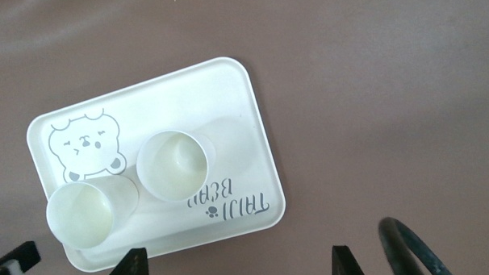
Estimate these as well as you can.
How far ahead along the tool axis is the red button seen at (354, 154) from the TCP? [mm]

No red button in view.

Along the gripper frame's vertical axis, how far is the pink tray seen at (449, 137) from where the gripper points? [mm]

Not in frame.

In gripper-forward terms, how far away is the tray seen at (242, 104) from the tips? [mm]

238

